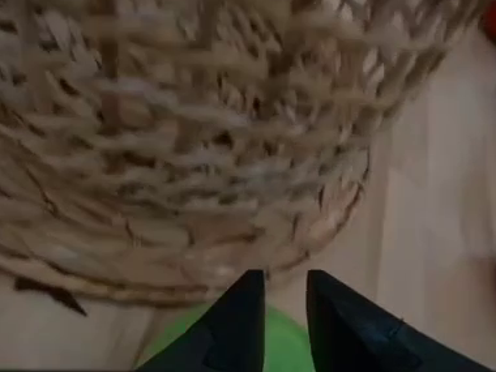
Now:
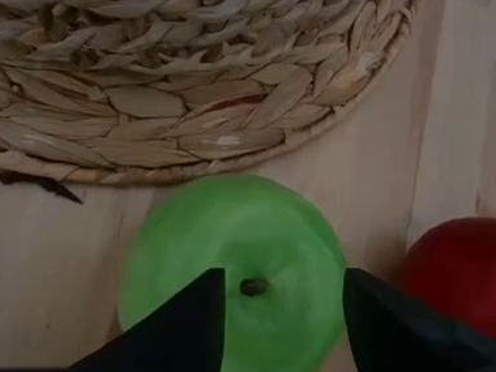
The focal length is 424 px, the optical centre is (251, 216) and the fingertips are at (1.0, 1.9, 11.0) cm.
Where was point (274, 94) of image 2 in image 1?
[263, 236]
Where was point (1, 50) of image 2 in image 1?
[56, 174]
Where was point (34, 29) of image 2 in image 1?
[99, 163]
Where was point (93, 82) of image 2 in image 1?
[117, 209]
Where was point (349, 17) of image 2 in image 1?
[323, 183]
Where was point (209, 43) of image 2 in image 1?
[233, 192]
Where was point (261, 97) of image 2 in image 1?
[252, 237]
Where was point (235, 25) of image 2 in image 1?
[255, 181]
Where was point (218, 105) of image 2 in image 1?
[218, 240]
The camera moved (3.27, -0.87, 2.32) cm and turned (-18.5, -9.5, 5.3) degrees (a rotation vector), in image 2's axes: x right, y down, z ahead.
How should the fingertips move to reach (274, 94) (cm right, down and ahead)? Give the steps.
Same point in image 1: (263, 236)
Lens distortion: small
Corrected for the turn = (263, 236) rotated by (18.5, 9.5, -5.3) degrees = (332, 90)
Shift in x = 332 - 274 = 58 px
Pixels from centre = 332 - 251 = 81 px
Depth = (focal length * move right - pixels from centre * move ahead) / shift = (424 * 3.27 - 81 * 2.32) / 58 = (1386.48 - 187.92) / 58 = 1198.56 / 58 = 20.7 cm
Right of the camera = (x - centre x) * depth / focal length = (274 - 251) * 20.7 / 424 = 1.1 cm
Down from the camera = (y - centre y) * depth / focal length = (94 - 216) * 20.7 / 424 = -6.0 cm
Offset = (right, down, depth) - fingertips = (1.1, -6.0, 20.7) - (1.0, 1.9, 11.0) = (0.1, -7.9, 9.7) cm
Between the fingers? no
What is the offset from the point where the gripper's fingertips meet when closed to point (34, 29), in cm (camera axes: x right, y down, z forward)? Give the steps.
Same point in image 1: (99, 163)
Lens distortion: small
Corrected for the turn = (99, 163) rotated by (18.5, 9.5, -5.3) degrees = (154, 31)
Shift in x = 154 - 34 = 120 px
Pixels from centre = 154 - 251 = -97 px
Depth = (focal length * move right - pixels from centre * move ahead) / shift = (424 * 3.27 - (-97) * 2.32) / 120 = (1386.48 - (-225.04)) / 120 = 1611.52 / 120 = 13.4 cm
Right of the camera = (x - centre x) * depth / focal length = (34 - 251) * 13.4 / 424 = -6.9 cm
Down from the camera = (y - centre y) * depth / focal length = (29 - 216) * 13.4 / 424 = -5.9 cm
Offset = (right, down, depth) - fingertips = (-6.9, -5.9, 13.4) - (1.0, 1.9, 11.0) = (-7.9, -7.8, 2.4) cm
Between the fingers? no
